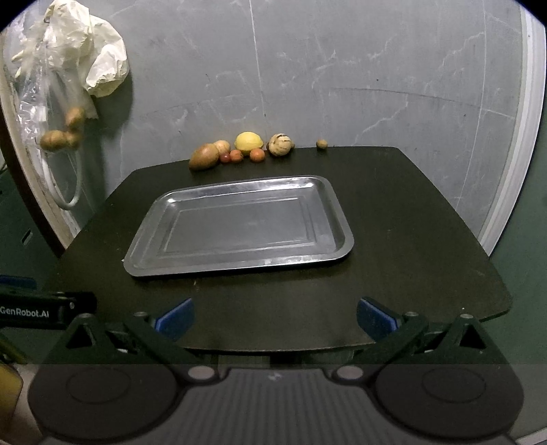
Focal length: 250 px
Operator: How far is it from the surface at (397, 226) over to the surface at (253, 264) in centimeters?
Robot: about 22.2 cm
Operator: I wonder if the surface at (253, 264) is further away from the camera than the surface at (409, 308). Answer yes or no.
Robot: yes
Operator: Give me the range from the camera to the surface at (175, 156). Use centimeters.
Robot: about 59.4 cm
